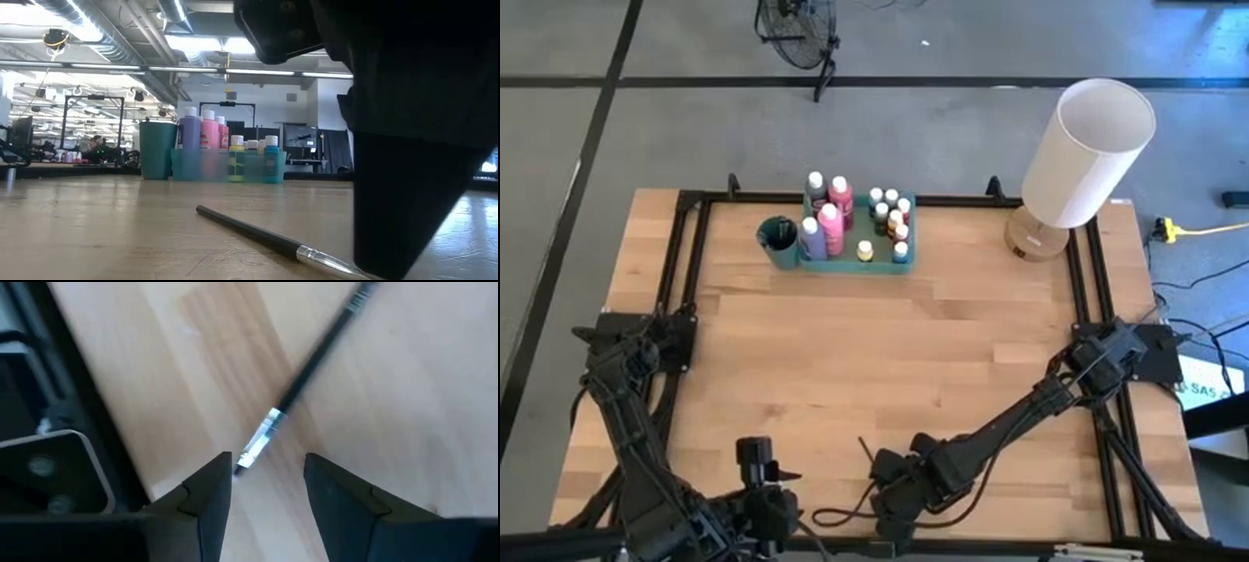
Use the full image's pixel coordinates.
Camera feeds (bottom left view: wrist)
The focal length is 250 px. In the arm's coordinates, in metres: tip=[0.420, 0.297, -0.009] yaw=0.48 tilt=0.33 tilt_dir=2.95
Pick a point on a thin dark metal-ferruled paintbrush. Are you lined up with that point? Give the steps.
Thin dark metal-ferruled paintbrush: at (298, 385)
Where the gripper would land: (272, 463)
Gap right in the image ≈ 0.009 m
Gap up in the image ≈ 0.033 m
Image right, in the arm's axes = (cos(yaw), sin(yaw)) = (cos(0.48), sin(0.48)) = (0.887, 0.462)
Image up, in the arm's axes = (-sin(yaw), cos(yaw)) = (-0.462, 0.887)
Move = gap right × image right + gap up × image up = 0.009 × (0.887, 0.462) + 0.033 × (-0.462, 0.887) = (-0.007, 0.033) m
Target = tip + move = (0.420, 0.297) + (-0.007, 0.033) = (0.413, 0.330) m
Length of the move = √((-0.007)² + 0.033²) = 0.034 m
Lined up (within 0.02 m)? 0.034 ≥ 0.02, so no
